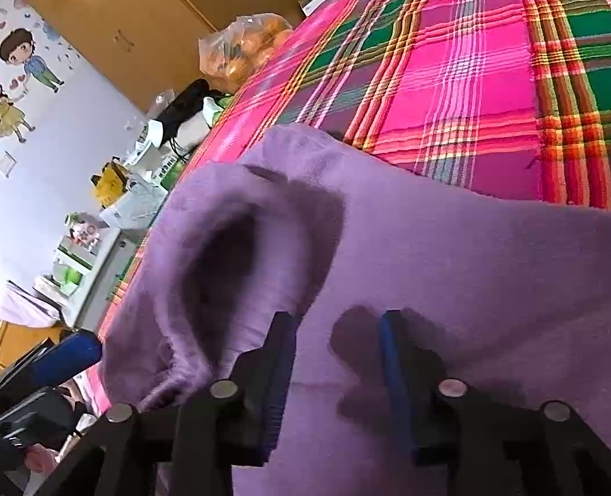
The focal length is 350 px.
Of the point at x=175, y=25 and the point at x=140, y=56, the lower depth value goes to the point at x=175, y=25.
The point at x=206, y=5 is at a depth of 97.6 cm.
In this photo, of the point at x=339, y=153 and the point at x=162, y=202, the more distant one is the point at x=162, y=202.
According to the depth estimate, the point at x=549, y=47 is 14.6 cm from the camera.
